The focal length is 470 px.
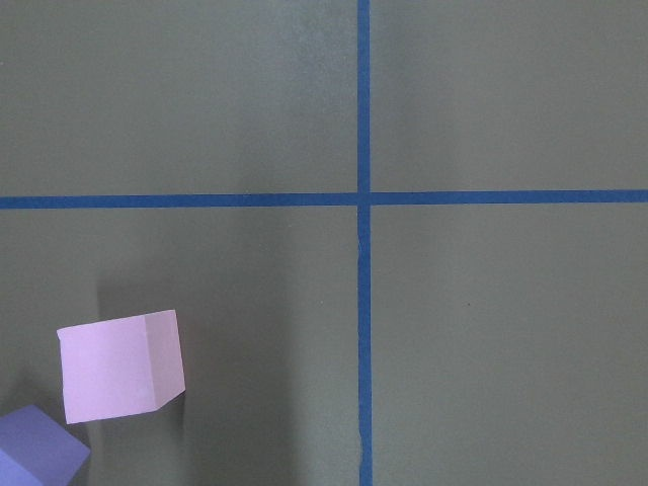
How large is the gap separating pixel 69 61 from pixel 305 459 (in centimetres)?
37.3

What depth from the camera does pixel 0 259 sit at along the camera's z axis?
0.38 metres

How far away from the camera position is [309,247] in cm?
37.1

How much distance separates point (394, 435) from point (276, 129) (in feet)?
0.85

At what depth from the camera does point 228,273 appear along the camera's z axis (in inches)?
14.60

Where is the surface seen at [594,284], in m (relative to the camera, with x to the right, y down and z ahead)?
(0.212, 0.034, 0.365)

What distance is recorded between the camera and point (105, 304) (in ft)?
1.22

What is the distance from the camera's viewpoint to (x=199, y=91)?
1.247ft

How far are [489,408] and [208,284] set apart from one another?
24.0 cm

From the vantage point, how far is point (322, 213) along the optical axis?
1.222 feet

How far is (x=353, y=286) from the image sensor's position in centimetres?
36.8

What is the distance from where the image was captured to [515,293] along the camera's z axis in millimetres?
366

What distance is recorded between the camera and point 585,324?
1.192 feet

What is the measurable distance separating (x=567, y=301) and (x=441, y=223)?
0.376ft

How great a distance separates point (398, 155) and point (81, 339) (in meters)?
0.27

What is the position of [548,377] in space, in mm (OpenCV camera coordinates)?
(174, 105, 362)

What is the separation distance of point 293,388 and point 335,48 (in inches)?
10.81

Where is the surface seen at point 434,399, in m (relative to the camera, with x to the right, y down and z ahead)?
(0.086, 0.123, 0.362)
